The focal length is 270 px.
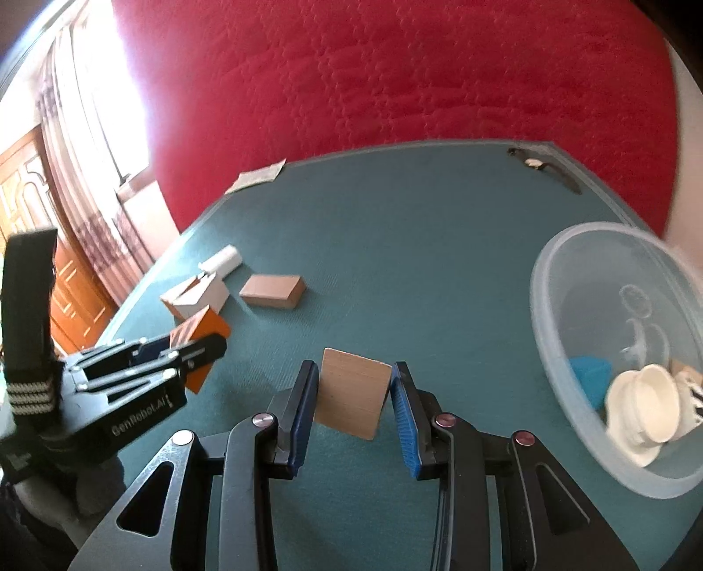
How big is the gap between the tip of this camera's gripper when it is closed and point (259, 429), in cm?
6.6

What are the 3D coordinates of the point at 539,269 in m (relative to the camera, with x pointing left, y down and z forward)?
(-0.121, -0.019, 0.145)

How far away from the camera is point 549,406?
0.115 metres

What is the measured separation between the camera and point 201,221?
0.475 metres

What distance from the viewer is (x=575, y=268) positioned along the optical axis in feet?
0.518

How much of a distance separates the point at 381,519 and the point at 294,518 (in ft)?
0.154

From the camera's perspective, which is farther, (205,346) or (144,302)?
(144,302)

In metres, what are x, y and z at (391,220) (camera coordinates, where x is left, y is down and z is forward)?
(-0.042, -0.085, 0.287)

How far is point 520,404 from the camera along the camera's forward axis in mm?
123

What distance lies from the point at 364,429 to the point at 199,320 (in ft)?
0.421

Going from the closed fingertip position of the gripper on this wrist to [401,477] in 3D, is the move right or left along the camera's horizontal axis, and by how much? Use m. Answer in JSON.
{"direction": "right", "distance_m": 0.024}

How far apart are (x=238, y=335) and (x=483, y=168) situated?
397 mm

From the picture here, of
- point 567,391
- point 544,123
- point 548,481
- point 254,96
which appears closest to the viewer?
point 548,481

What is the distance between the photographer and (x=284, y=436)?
70 millimetres

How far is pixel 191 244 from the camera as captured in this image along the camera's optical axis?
1.322 ft

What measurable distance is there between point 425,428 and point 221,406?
0.516ft

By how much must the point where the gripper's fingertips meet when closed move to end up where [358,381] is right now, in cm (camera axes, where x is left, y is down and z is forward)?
(-0.1, -0.3, -2.3)

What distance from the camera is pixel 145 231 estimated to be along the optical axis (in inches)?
56.73

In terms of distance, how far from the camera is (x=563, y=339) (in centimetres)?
13.8

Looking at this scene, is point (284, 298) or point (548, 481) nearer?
point (548, 481)

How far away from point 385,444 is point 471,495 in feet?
0.304

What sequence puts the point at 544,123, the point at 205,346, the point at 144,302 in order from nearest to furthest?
the point at 205,346
the point at 144,302
the point at 544,123

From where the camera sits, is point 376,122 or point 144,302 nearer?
point 144,302

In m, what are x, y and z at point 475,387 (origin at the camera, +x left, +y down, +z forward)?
(-0.071, 0.051, 0.139)

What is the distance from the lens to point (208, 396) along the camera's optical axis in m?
0.178

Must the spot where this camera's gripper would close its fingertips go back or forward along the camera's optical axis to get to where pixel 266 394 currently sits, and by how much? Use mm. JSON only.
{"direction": "forward", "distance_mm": 42}

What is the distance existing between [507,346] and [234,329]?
0.216 meters
